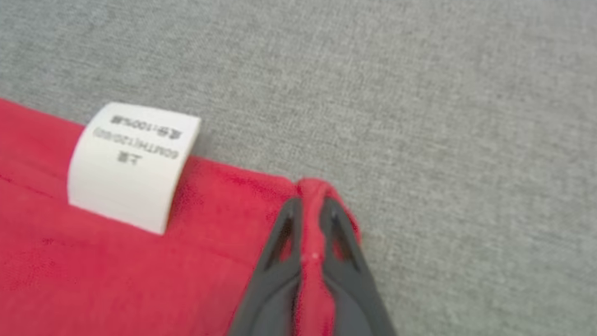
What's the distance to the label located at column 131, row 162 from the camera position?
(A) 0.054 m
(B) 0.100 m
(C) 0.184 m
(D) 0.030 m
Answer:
(B)
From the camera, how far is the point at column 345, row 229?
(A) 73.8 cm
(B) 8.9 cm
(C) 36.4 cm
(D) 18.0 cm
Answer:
(B)
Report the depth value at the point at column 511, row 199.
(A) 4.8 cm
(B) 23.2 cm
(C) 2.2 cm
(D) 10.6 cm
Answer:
(D)
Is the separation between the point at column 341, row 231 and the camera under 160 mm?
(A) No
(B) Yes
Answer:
(B)
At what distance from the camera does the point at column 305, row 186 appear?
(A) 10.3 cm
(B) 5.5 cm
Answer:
(A)
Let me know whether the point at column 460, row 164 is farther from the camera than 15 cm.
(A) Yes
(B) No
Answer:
(B)
